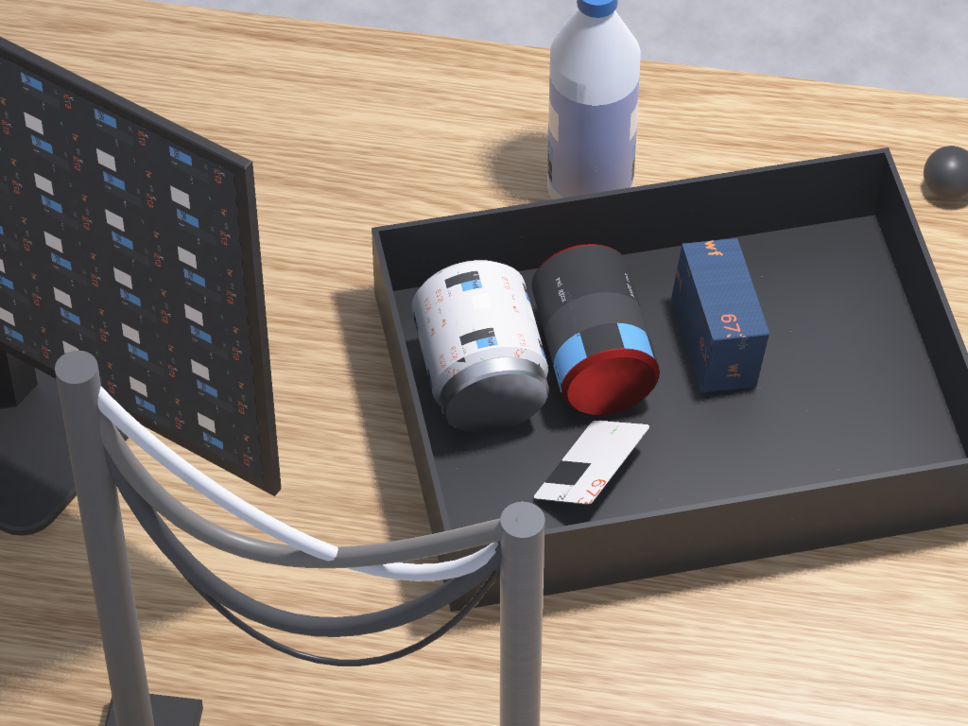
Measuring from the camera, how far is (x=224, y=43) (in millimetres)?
2566

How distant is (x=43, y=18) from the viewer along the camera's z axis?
8.480ft

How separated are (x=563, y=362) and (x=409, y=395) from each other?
11.7 cm

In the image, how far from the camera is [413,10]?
357.9 centimetres

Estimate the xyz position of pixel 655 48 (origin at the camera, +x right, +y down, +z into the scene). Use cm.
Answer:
(19.3, -35.4, 354.1)

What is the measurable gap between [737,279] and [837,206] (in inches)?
5.79

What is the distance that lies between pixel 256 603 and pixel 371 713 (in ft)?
0.77

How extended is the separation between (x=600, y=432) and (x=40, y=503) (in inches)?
16.15

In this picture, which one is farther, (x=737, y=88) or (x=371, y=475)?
(x=737, y=88)

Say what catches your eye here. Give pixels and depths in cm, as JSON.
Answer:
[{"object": "box", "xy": [719, 315], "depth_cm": 230.0}, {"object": "ball", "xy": [947, 173], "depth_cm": 242.7}]

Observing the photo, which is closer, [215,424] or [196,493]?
[215,424]

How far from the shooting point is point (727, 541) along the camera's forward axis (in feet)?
7.29

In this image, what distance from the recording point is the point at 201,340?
2.08 metres

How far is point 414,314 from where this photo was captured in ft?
7.60

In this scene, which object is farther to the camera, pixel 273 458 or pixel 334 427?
pixel 334 427

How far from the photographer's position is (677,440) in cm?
230.9

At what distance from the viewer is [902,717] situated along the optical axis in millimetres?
2163

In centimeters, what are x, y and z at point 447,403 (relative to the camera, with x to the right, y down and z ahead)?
(-2.6, 2.9, 226.4)
